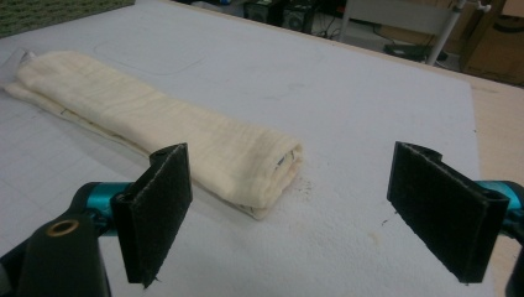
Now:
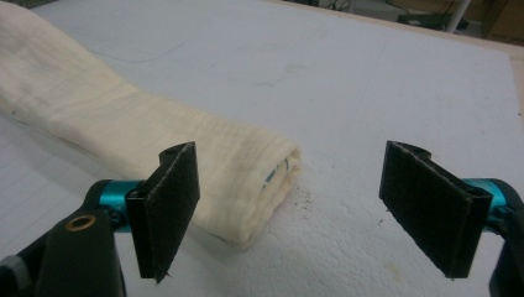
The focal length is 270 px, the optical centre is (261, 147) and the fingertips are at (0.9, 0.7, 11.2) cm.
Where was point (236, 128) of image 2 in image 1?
[251, 128]
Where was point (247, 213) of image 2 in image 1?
[264, 186]
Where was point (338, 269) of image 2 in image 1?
[332, 236]
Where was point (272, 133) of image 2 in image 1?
[280, 132]
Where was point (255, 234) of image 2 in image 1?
[269, 205]
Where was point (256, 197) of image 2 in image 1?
[271, 175]
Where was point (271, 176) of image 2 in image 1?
[281, 161]
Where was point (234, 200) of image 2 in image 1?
[253, 178]
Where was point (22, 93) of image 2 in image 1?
[75, 95]
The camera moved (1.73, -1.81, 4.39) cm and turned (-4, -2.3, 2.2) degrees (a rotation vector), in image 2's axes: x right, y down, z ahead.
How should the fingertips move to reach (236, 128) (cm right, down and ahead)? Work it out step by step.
Match in image 1: (251, 128)
Lens distortion: small
Corrected for the turn = (251, 128) rotated by (4, 2.3, -2.2) degrees = (261, 109)
Parallax in x = 261 - 236 = 25 px
Pixels from centre = 261 - 261 = 0 px
Depth = (focal length × move right - pixels from centre × move ahead) / parallax = (270 × 1.73 - 0 × 4.39) / 25 = (467.1 - 0) / 25 = 467.1 / 25 = 18.7 cm
Right of the camera = (x - centre x) × depth / focal length = (236 - 261) × 18.7 / 270 = -1.7 cm
Down from the camera = (y - centre y) × depth / focal length = (128 - 147) × 18.7 / 270 = -1.3 cm
Offset = (right, down, depth) - fingertips = (-1.7, -1.3, 18.7) - (0.9, 0.7, 11.2) = (-2.6, -2.0, 7.5) cm
Would the fingertips close on that exact spot? no
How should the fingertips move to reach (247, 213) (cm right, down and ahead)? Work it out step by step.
Match in image 1: (264, 186)
Lens distortion: small
Corrected for the turn = (264, 186) rotated by (4, 2.3, -2.2) degrees = (276, 167)
Parallax in y = 167 - 213 = -46 px
Pixels from centre = 167 - 147 = 20 px
Depth = (focal length × move down - pixels from centre × move ahead) / parallax = (270 × (-1.81) - 20 × 4.39) / (-46) = (-488.7 - 87.8) / (-46) = -576.5 / (-46) = 12.5 cm
Right of the camera = (x - centre x) × depth / focal length = (247 - 261) × 12.5 / 270 = -0.6 cm
Down from the camera = (y - centre y) × depth / focal length = (213 - 147) × 12.5 / 270 = 3.1 cm
Offset = (right, down, depth) - fingertips = (-0.6, 3.1, 12.5) - (0.9, 0.7, 11.2) = (-1.5, 2.4, 1.3) cm
Would the fingertips close on that exact spot? no
